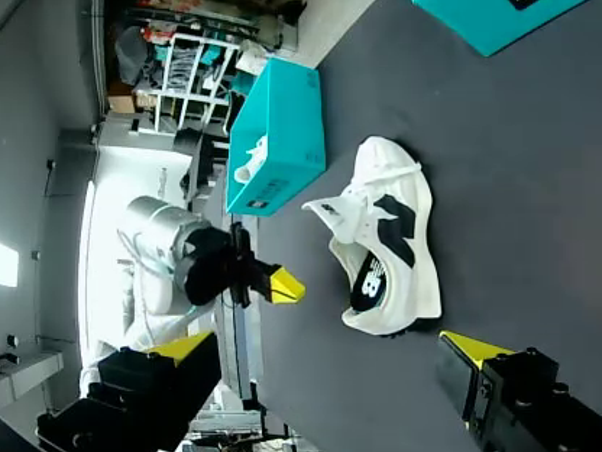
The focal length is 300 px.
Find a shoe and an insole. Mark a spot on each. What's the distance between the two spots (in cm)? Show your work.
Shoe: pixel (379, 218), depth ≈ 38.1 cm
Insole: pixel (369, 289), depth ≈ 38.7 cm
Offset in the image plane ≈ 9.2 cm
Depth offset = 38.7 - 38.1 = 0.6 cm
Straight-line distance = √(offset in the image plane² + depth offset²) = √(9.2² + 0.6²) = 9.2 cm
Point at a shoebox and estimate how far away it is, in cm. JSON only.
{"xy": [282, 109], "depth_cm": 63.5}
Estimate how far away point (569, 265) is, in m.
0.23
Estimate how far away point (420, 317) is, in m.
0.37
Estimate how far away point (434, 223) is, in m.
0.40
